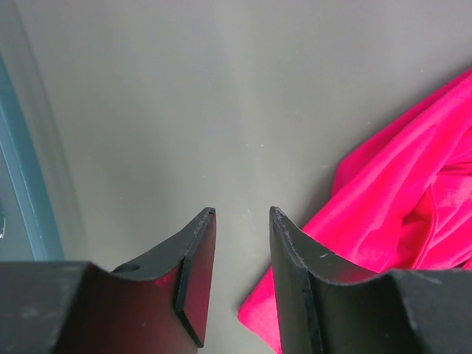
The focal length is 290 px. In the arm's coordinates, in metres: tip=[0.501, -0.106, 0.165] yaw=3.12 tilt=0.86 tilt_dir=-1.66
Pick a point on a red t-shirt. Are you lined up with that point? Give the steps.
Red t-shirt: at (413, 192)
Spot straight below the gripper: (234, 194)
Gap right in the picture ~ 0.167 m
Gap up in the picture ~ 0.003 m
Picture right, in the arm's axes = (cos(yaw), sin(yaw)) = (cos(3.12), sin(3.12)) = (-1.000, 0.022)
Picture up, in the arm's axes = (-sin(yaw), cos(yaw)) = (-0.022, -1.000)
Move = gap right * picture right + gap up * picture up = 0.167 * (-1.000, 0.022) + 0.003 * (-0.022, -1.000) = (-0.167, 0.001) m
Goal = tip + move = (0.501, -0.106) + (-0.167, 0.001) = (0.334, -0.105) m
Distance to move = sqrt((-0.167)**2 + 0.001**2) = 0.167 m
Lined up (within 0.02 m)? 0.167 >= 0.02, so no
